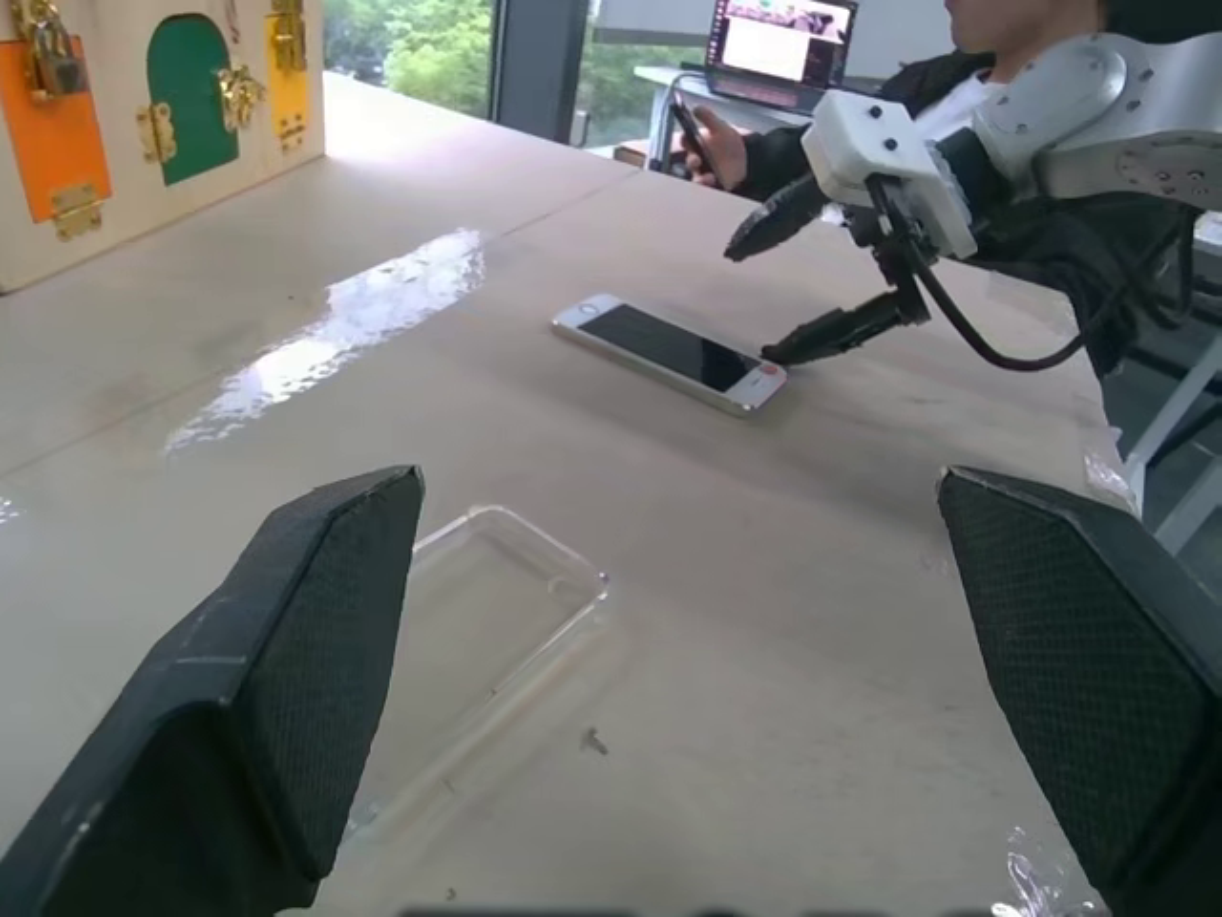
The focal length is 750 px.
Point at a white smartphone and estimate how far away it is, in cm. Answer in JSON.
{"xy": [694, 363], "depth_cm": 37.9}
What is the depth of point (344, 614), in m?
0.074
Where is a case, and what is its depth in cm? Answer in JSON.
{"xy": [149, 109], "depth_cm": 37.9}
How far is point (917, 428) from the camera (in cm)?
37.5
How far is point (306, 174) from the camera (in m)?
0.517
